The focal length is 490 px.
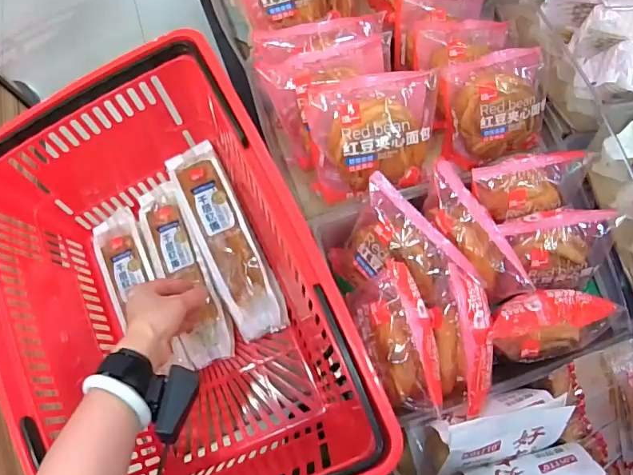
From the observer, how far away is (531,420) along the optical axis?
1.193ft

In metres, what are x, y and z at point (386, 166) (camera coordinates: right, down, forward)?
(0.069, -0.070, 0.477)

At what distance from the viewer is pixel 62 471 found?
30.0cm

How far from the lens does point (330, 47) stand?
472 mm

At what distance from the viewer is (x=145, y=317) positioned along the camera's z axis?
447 millimetres

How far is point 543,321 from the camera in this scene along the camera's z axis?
403mm

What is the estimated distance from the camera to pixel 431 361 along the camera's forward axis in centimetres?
39.3

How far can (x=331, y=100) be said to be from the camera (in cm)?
41.8

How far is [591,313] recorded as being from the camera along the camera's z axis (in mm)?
395

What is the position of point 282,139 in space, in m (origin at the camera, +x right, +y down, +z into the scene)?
(-0.035, -0.107, 0.531)

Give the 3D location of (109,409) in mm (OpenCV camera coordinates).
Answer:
(-171, 140, 364)

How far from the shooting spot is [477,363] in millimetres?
395

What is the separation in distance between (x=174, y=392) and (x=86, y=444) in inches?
4.09
